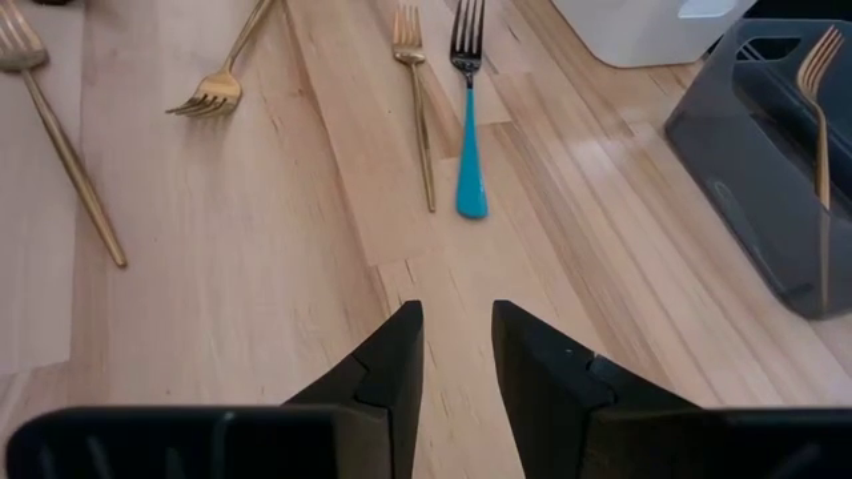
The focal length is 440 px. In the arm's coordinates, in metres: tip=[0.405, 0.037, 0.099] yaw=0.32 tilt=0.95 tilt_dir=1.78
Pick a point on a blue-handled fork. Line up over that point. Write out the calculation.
Blue-handled fork: at (467, 113)
Going straight down, the gripper lands at: (409, 410)
Error right in the picture ~ 0.036 m
Error up in the picture ~ 0.201 m
Picture right, in the arm's axes = (cos(yaw), sin(yaw)) = (cos(0.32), sin(0.32)) = (0.949, 0.315)
Picture up, in the arm's axes = (-sin(yaw), cos(yaw)) = (-0.315, 0.949)
Move = error right * picture right + error up * picture up = 0.036 * (0.949, 0.315) + 0.201 * (-0.315, 0.949) = (-0.029, 0.202) m
New position = tip + move = (0.405, 0.037) + (-0.029, 0.202) = (0.376, 0.239) m
Distance to move = sqrt((-0.029)**2 + 0.202**2) = 0.204 m
Already lined up (within 0.02 m)? 0.204 >= 0.02, so no
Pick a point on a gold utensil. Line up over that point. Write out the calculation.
Gold utensil: at (815, 107)
Going straight down, the gripper lands at: (409, 410)
Error right in the picture ~ 0.283 m
Error up in the picture ~ 0.209 m
Picture right, in the arm's axes = (cos(yaw), sin(yaw)) = (cos(0.32), sin(0.32)) = (0.949, 0.315)
Picture up, in the arm's axes = (-sin(yaw), cos(yaw)) = (-0.315, 0.949)
Move = error right * picture right + error up * picture up = 0.283 * (0.949, 0.315) + 0.209 * (-0.315, 0.949) = (0.203, 0.287) m
New position = tip + move = (0.405, 0.037) + (0.203, 0.287) = (0.608, 0.324) m
Distance to move = sqrt(0.203**2 + 0.287**2) = 0.352 m
Already lined up (within 0.02 m)? 0.352 >= 0.02, so no
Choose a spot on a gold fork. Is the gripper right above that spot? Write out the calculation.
Gold fork: at (416, 107)
Going straight down, the gripper lands at: (409, 410)
Error right in the picture ~ -0.001 m
Error up in the picture ~ 0.203 m
Picture right, in the arm's axes = (cos(yaw), sin(yaw)) = (cos(0.32), sin(0.32)) = (0.949, 0.315)
Picture up, in the arm's axes = (-sin(yaw), cos(yaw)) = (-0.315, 0.949)
Move = error right * picture right + error up * picture up = -0.001 * (0.949, 0.315) + 0.203 * (-0.315, 0.949) = (-0.065, 0.192) m
New position = tip + move = (0.405, 0.037) + (-0.065, 0.192) = (0.340, 0.229) m
Distance to move = sqrt((-0.065)**2 + 0.192**2) = 0.203 m
Lined up (within 0.02 m)? 0.203 >= 0.02, so no
